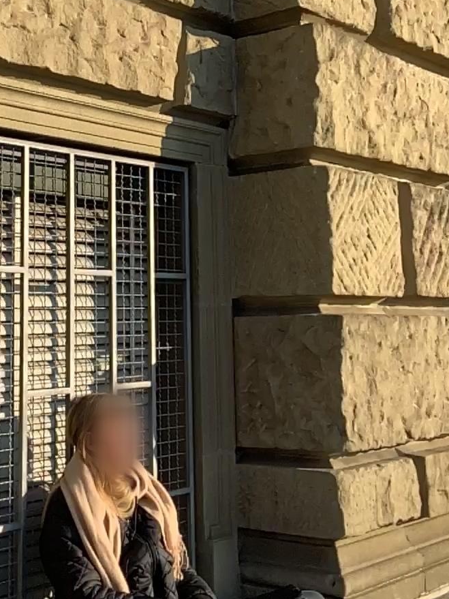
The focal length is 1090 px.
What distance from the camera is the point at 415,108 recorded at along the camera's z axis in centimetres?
417

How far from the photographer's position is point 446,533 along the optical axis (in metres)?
4.15

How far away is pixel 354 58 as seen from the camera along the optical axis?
3.84 meters

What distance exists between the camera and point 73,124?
3.30m

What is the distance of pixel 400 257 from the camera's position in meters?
4.01

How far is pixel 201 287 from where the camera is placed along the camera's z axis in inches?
151

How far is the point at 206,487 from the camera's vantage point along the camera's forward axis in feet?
12.7

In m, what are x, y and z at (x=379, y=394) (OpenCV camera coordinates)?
(0.53, 0.32, 3.83)

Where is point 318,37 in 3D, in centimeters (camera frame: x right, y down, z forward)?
(33, -90, 368)

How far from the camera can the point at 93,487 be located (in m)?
3.10

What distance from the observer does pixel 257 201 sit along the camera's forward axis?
12.6 ft

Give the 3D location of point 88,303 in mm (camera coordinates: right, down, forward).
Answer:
(-443, 12, 3558)
